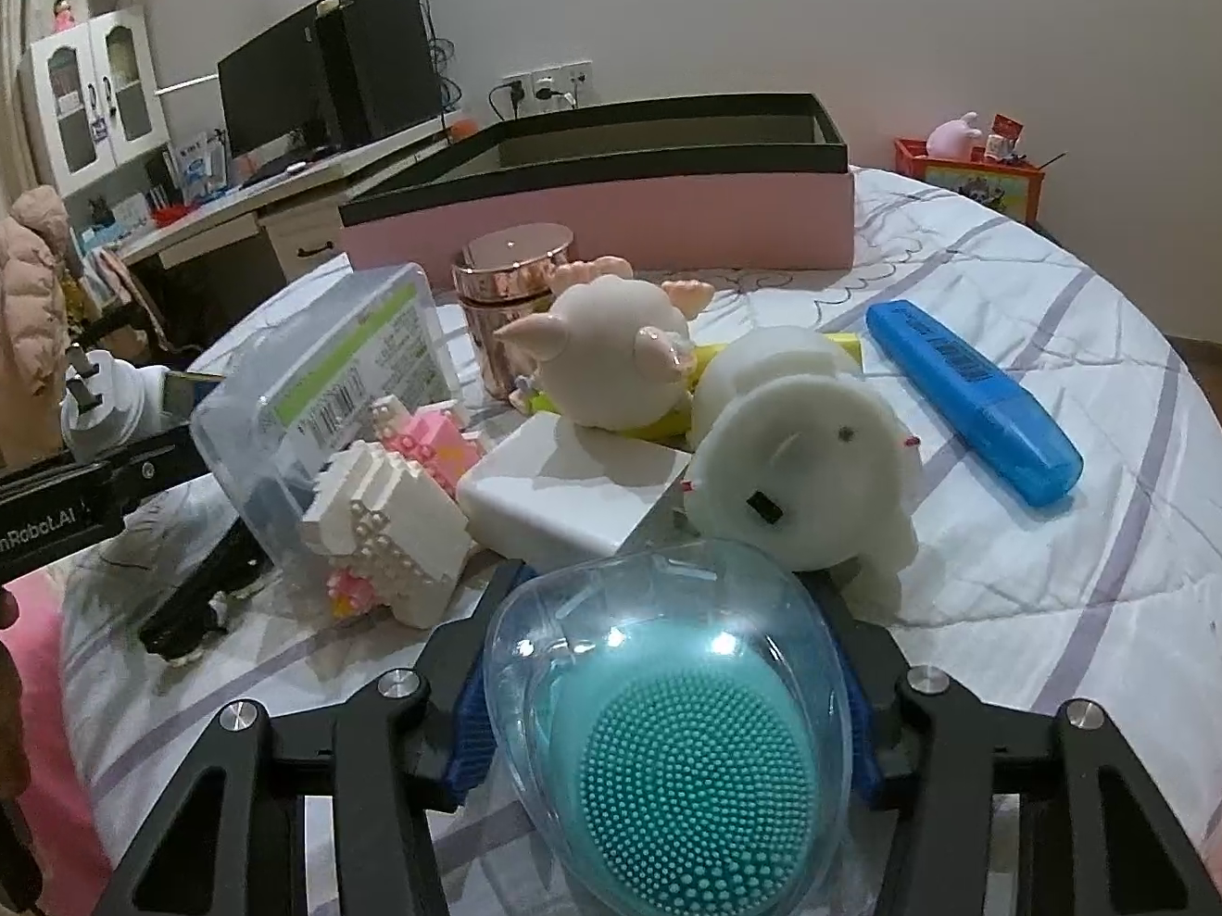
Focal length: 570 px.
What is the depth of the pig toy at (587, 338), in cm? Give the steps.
True size ~ 4.3 cm
Endpoints: (514, 321), (694, 363)
Size in pixels = sqrt((694 - 514)**2 + (363 - 321)**2) = 185 px
Distance = focal length * true size / size in pixels = 570 * 4.3 / 185 = 13.2 cm
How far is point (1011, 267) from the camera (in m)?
0.23
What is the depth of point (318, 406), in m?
0.12
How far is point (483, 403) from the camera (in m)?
0.20
